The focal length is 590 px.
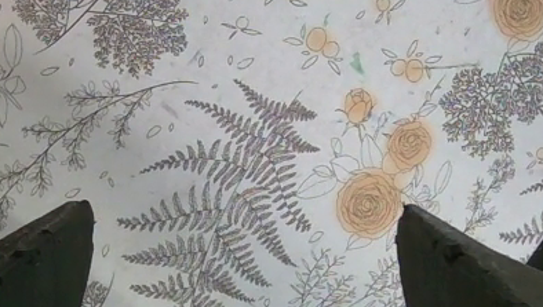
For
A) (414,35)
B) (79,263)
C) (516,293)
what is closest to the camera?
(516,293)

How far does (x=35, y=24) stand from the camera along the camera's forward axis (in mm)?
283

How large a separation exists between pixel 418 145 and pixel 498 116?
0.054 m

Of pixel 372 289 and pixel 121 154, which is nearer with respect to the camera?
pixel 121 154

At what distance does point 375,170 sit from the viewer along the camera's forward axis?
0.343 metres

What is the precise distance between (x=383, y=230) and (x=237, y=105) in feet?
0.377

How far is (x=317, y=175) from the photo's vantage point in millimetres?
334

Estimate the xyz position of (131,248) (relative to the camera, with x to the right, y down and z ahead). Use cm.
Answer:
(-7.4, 5.0, 31.3)

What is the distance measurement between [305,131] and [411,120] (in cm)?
6.4

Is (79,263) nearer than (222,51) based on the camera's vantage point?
Yes

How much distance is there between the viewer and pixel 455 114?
350 mm

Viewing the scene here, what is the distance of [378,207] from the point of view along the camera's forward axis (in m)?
0.347

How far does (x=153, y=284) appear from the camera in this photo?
0.319 meters

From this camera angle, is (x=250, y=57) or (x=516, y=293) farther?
(x=250, y=57)

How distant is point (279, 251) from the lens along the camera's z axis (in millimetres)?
335

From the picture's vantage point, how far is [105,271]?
311 mm

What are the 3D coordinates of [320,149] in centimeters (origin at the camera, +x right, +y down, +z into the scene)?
(2.7, -0.2, 33.2)

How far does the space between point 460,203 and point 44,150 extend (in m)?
0.240

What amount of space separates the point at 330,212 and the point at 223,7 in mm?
128

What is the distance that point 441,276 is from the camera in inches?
4.52

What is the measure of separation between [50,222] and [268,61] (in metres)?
0.206

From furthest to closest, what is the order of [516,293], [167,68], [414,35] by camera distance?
[414,35], [167,68], [516,293]

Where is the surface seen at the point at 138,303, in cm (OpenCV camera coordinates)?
(-7.2, 8.1, 31.9)
